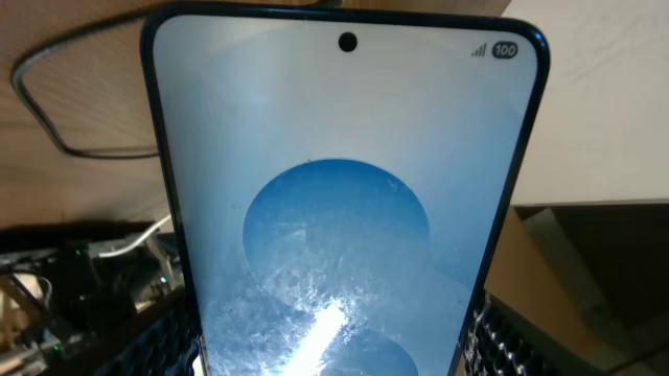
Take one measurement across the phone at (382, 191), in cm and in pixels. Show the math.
Real span ≈ 7.3 cm
Endpoints: (167, 188), (510, 193)
Span in pixels = √((510 − 167)² + (193 − 188)²) = 343 px
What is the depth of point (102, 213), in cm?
50.6
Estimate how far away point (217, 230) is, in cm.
7.6
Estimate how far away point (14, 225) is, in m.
0.398
